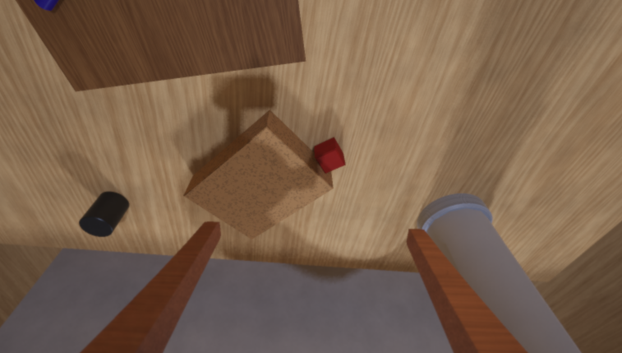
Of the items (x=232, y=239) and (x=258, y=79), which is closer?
(x=258, y=79)

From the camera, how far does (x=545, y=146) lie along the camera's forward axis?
0.325m

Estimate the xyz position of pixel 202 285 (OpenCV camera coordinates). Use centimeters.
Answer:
(-20.5, 20.6, 54.1)

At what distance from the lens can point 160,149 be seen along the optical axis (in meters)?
0.314

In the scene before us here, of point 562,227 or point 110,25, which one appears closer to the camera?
point 110,25

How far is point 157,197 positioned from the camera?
0.359 m

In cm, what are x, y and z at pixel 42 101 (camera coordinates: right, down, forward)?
(-26.2, -7.3, 27.6)

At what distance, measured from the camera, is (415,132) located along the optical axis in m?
0.308

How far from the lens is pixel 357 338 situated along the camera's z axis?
1.676 ft

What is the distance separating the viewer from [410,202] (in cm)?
37.5

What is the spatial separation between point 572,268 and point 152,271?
249.9cm

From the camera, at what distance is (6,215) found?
37.3 cm

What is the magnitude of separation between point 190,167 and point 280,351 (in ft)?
1.128

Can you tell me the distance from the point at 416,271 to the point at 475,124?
0.271 meters

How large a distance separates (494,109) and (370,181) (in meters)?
0.147

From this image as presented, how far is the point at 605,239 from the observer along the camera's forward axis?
1747mm
